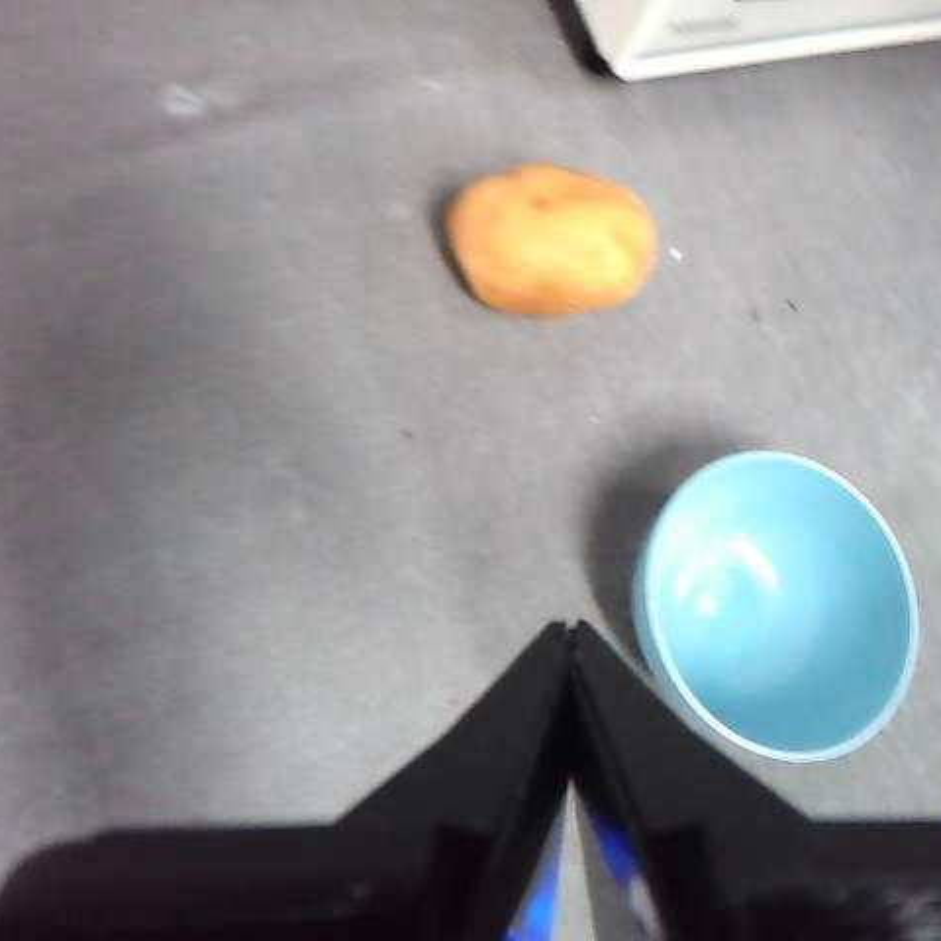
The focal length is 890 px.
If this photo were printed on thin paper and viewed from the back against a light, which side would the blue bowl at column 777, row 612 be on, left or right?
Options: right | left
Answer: left
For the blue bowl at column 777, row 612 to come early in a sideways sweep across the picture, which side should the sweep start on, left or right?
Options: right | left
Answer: right
